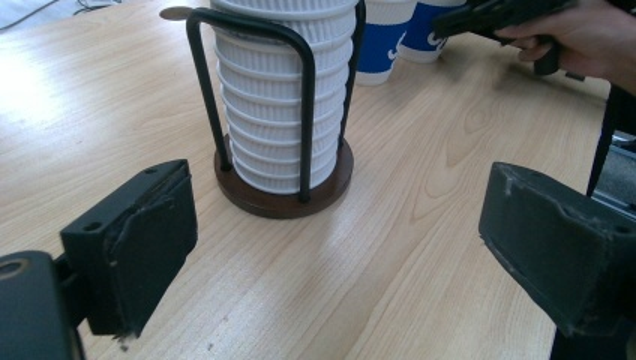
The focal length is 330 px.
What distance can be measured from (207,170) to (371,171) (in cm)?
13.0

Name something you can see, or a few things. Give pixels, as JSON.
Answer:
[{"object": "black wire holder", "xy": [281, 186]}]

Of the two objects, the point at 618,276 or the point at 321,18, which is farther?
the point at 321,18

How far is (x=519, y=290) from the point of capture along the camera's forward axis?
0.665ft

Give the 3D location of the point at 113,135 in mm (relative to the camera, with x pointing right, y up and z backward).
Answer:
(-173, 38, -273)

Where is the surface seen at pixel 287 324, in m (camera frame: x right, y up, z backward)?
(-0.017, -0.080, -0.180)

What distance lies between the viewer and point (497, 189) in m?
0.089

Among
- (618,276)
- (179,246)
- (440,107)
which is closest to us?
(618,276)

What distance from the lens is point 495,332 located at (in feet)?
0.606

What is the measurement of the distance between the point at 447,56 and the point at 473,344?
35.2 cm

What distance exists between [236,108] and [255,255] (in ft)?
0.300

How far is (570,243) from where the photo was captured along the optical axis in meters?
0.067

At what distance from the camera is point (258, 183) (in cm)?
22.3

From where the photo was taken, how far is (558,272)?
0.232 feet

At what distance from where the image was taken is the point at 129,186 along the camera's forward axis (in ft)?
0.251

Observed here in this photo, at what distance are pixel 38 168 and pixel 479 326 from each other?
0.323 m

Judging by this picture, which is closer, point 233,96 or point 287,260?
point 233,96

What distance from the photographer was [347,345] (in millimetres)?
175
